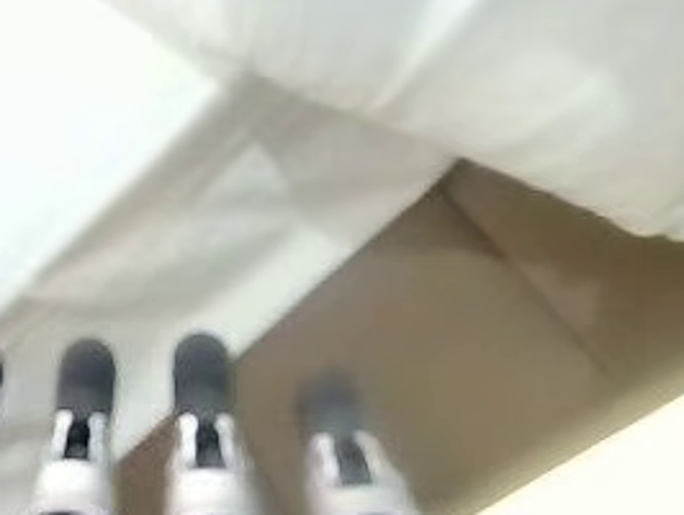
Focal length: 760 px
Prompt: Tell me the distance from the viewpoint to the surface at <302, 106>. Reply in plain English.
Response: It's roughly 0.487 m from the lens.

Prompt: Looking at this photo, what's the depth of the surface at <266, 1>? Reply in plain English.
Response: Depth: 0.400 m.

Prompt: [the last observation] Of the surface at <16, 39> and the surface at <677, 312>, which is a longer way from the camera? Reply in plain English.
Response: the surface at <16, 39>

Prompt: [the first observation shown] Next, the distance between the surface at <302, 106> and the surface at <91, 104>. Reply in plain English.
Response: Approximately 0.132 m.

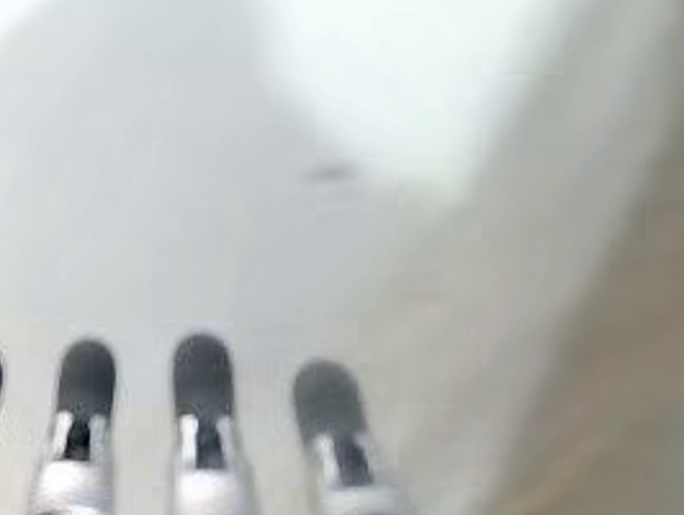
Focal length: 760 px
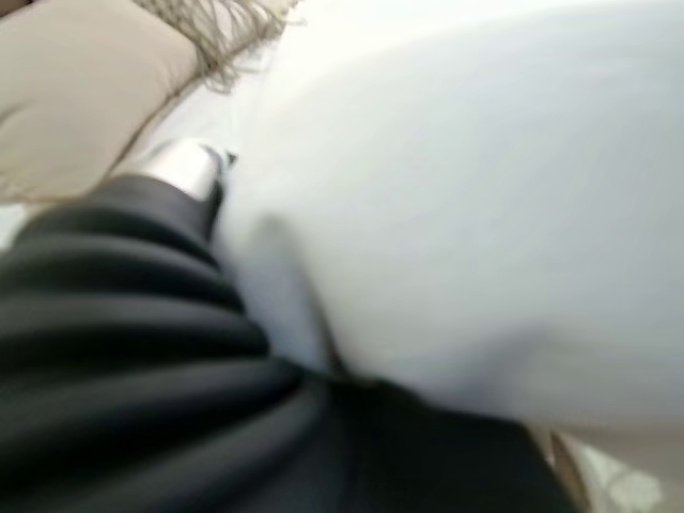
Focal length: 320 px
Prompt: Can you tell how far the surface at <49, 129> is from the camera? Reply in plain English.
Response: I'd say 0.516 m.

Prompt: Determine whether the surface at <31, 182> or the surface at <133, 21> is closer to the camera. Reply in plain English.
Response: I'd say the surface at <31, 182>.

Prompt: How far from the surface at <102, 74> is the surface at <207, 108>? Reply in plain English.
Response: Around 0.197 m, point to point.

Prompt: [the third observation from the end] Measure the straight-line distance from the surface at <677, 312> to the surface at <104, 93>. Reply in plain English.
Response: 0.345 m or so.

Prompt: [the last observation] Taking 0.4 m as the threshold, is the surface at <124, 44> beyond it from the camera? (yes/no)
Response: Yes

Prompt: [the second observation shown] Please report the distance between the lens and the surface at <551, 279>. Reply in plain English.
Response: Estimated at 0.324 m.

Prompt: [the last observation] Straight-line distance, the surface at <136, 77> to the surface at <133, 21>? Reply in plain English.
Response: Best guess: 0.183 m.

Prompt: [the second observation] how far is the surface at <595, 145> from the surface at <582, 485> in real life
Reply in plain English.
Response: Just about 0.132 m.

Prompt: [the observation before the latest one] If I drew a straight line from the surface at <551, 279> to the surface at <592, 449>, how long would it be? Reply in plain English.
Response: Roughly 0.074 m.

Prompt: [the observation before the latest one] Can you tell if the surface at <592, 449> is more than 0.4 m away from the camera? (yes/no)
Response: No

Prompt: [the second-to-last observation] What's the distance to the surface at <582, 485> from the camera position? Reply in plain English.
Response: Estimated at 0.346 m.

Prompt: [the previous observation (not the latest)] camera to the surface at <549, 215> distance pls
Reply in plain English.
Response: I'd estimate 0.321 m.

